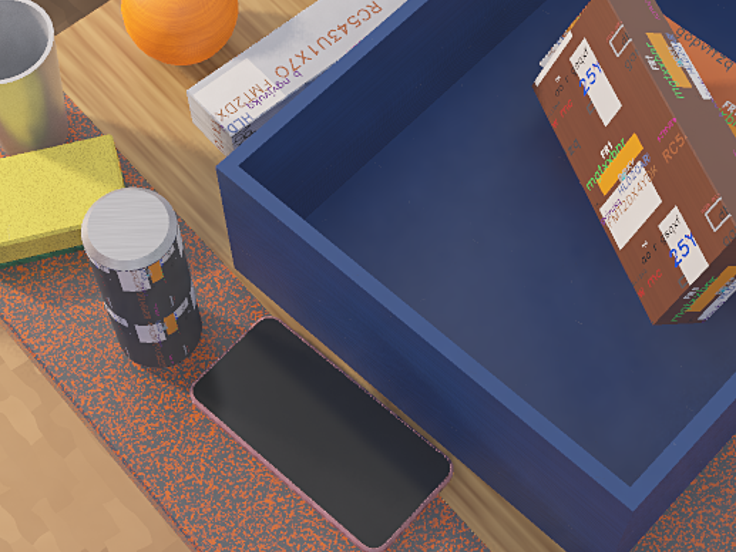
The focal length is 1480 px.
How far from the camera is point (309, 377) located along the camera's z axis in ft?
2.953

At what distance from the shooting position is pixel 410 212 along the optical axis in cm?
96.1

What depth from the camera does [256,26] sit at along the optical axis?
3.406 ft

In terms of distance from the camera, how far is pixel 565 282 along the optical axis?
36.83 inches

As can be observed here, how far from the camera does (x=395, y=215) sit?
3.150 feet

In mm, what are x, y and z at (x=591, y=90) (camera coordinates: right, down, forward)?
(129, -107, 861)

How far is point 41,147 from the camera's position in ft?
3.196

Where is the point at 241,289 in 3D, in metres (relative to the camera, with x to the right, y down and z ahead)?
(-0.080, 0.009, 0.940)

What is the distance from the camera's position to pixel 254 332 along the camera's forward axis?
0.915 metres

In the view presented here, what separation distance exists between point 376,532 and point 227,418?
4.50 inches

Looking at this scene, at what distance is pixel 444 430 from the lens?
34.03 inches

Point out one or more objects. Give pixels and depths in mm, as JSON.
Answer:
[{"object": "sponge", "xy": [36, 201], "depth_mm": 938}, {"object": "can", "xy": [143, 276], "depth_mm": 807}, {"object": "cup", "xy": [3, 53], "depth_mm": 961}, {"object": "box", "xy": [305, 47], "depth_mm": 981}]

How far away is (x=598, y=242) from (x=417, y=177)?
0.125 meters
